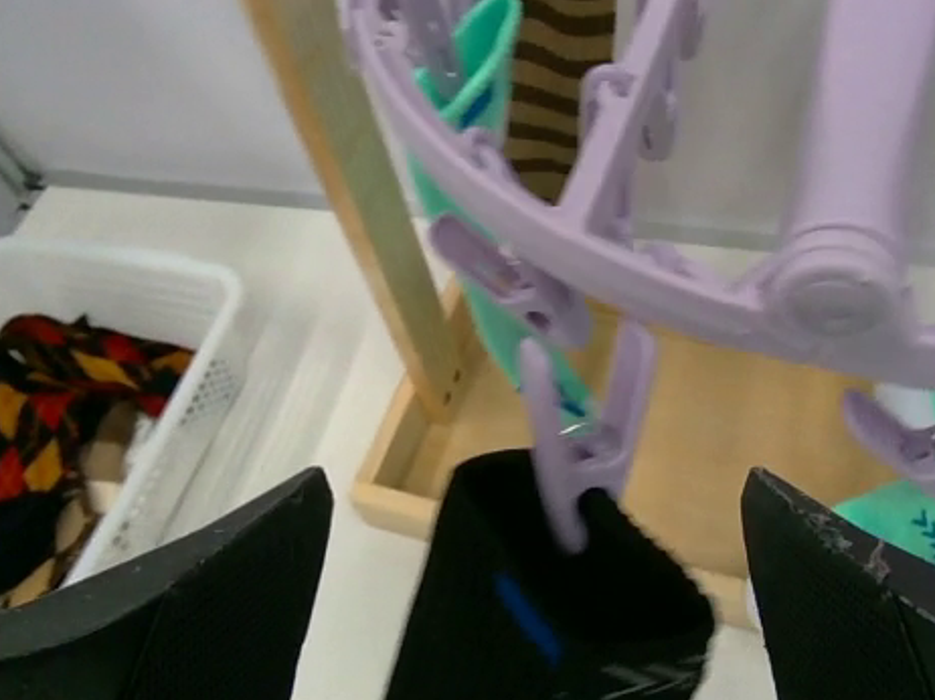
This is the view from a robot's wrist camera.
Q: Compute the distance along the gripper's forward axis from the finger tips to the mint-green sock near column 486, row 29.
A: 0.215 m
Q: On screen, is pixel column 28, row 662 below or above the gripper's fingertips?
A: below
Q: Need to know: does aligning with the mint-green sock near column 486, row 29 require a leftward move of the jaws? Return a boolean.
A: true
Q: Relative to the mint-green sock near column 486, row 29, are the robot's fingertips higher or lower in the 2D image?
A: lower
